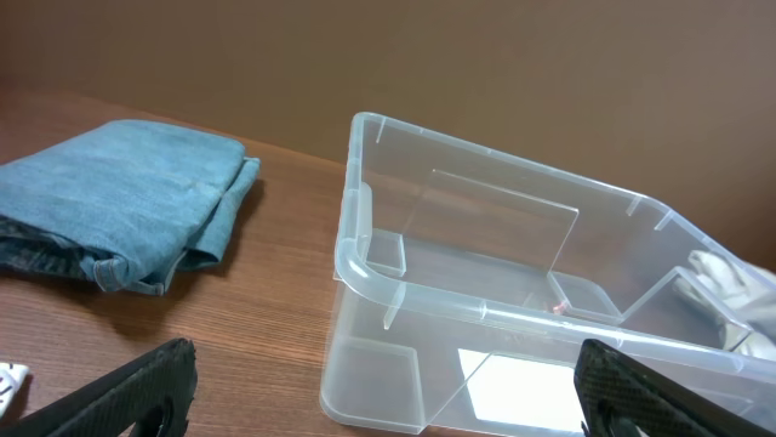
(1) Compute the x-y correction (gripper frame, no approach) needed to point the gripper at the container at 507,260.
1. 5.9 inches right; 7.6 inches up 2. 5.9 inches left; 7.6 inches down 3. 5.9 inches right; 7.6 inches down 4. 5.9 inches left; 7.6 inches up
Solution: 3.
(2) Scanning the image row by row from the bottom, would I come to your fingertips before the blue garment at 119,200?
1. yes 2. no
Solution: 1.
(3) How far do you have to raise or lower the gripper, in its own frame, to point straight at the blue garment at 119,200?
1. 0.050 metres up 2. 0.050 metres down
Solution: 2.
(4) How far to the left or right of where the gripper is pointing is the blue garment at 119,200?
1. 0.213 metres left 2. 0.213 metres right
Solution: 1.
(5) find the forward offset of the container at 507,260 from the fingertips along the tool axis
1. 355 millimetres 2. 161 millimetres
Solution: 1.
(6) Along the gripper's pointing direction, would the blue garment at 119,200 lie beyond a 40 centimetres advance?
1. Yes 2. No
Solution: 2.
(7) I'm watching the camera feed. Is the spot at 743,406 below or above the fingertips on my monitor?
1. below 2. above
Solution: 1.
